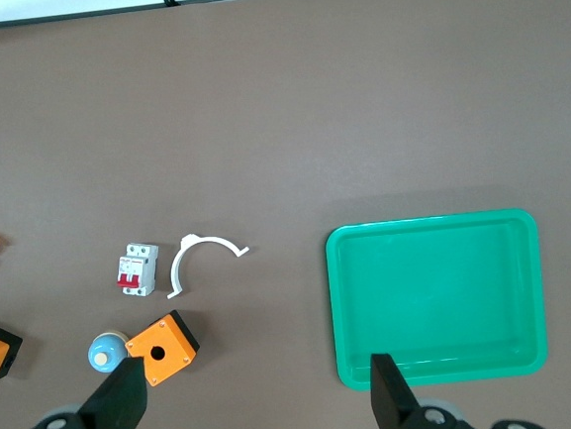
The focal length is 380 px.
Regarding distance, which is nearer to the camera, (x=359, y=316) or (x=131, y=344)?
(x=131, y=344)

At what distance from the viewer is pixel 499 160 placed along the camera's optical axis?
0.62 meters

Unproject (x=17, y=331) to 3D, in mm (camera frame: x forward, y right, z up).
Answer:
(630, -450, -196)

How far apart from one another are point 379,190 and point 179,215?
32.8cm

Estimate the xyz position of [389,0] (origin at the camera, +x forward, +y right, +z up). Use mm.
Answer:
(618, 167, 343)

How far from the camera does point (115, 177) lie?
62.5cm

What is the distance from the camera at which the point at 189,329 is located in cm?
62.8

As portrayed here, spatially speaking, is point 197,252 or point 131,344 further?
point 197,252

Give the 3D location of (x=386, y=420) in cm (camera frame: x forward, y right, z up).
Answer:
(12.3, 3.3, -6.8)

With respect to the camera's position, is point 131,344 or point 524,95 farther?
point 524,95

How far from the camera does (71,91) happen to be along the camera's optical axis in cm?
62.4

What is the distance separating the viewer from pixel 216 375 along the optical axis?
24.73 inches

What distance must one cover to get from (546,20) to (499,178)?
26.3 cm

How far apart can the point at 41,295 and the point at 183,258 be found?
9.82 inches

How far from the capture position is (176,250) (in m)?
0.63

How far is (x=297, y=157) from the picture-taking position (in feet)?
2.04

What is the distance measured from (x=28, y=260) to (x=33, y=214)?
0.08 meters

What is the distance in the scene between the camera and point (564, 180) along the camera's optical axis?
0.62 m

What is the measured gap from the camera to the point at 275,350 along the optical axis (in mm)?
627

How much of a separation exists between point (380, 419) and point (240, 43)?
610 millimetres

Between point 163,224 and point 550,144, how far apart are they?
642mm
